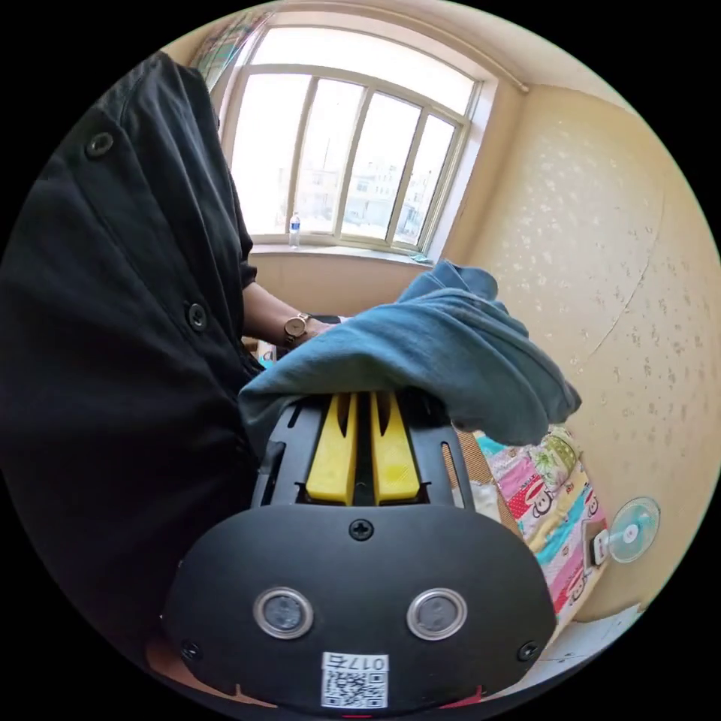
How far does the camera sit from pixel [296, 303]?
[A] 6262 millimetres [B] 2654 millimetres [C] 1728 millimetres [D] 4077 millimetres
C
